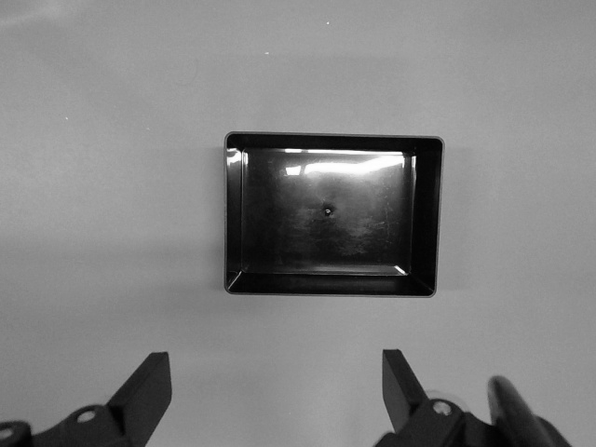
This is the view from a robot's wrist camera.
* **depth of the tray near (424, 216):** 59.4 centimetres
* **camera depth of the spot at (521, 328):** 65.0 centimetres
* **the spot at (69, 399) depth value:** 66.3 centimetres
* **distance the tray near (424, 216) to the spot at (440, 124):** 16.5 centimetres
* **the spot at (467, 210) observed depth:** 63.2 centimetres
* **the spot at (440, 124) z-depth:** 61.7 centimetres
